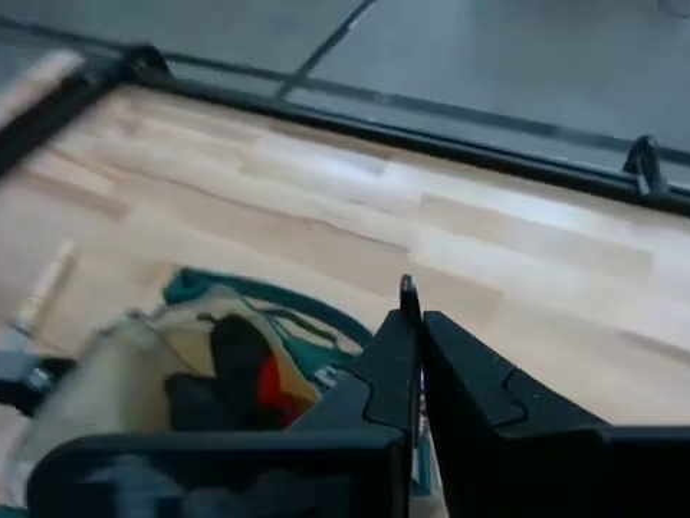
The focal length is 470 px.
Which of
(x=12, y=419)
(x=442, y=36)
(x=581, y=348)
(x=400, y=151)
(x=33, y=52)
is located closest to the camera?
(x=581, y=348)

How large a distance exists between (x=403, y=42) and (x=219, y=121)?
1900mm

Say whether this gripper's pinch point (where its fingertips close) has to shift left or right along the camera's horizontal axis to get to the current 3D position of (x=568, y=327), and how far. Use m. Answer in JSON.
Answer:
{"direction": "right", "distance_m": 0.167}

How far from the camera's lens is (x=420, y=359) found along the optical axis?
0.297 ft

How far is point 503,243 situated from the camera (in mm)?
436

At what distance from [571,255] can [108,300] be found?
17.44 inches

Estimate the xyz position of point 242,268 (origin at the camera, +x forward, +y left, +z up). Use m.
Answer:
(0.471, 0.100, -0.009)

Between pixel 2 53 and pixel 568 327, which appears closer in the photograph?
pixel 568 327

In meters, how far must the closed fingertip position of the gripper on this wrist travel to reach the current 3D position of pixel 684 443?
0.076

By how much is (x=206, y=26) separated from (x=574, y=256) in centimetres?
271.2

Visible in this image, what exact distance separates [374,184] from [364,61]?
1899 millimetres

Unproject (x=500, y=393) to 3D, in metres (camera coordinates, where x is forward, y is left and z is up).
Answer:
(0.066, -0.023, -0.019)

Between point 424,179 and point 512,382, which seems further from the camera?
point 424,179

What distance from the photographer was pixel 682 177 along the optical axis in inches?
59.37

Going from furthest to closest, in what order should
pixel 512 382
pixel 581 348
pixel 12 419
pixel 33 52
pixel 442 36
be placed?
pixel 33 52, pixel 442 36, pixel 12 419, pixel 581 348, pixel 512 382

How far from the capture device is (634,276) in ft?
1.284

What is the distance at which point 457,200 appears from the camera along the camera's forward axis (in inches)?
18.78

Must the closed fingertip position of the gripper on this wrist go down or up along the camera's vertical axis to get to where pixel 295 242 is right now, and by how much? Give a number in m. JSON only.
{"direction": "up", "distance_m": 0.035}

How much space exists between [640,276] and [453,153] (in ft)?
0.730

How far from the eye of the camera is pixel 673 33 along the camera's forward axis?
195.2 cm

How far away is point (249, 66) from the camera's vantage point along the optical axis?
2307mm

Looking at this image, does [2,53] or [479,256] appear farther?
[2,53]

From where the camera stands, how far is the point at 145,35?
8.680 ft

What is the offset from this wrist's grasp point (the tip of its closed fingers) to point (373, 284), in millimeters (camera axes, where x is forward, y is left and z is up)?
(327, -7, -5)

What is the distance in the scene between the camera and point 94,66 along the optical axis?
717mm

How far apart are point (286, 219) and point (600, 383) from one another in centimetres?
32.9

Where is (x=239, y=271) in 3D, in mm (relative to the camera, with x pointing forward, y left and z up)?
(469, 102, -12)
